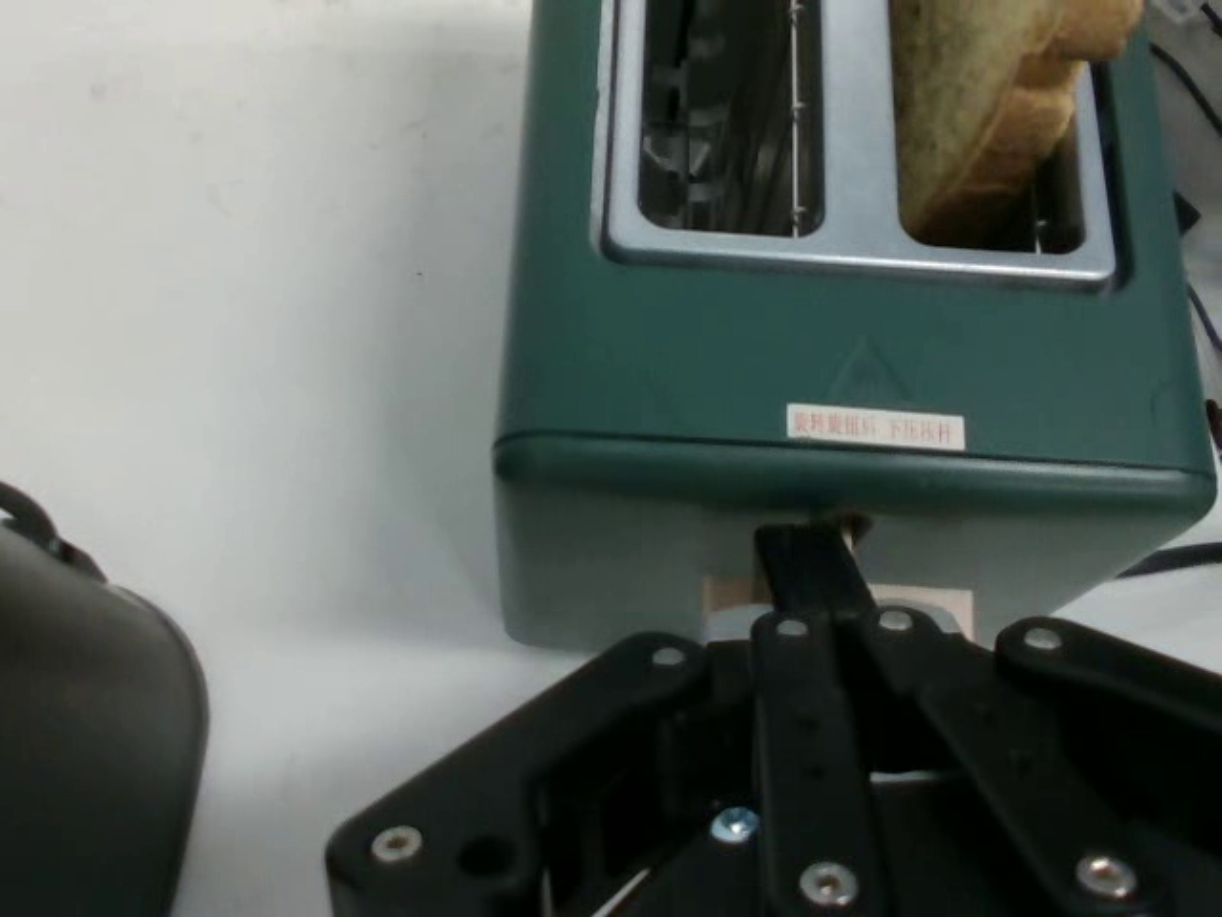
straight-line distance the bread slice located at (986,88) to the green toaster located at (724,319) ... 7.2 cm
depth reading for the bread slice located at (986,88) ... 22.0 cm
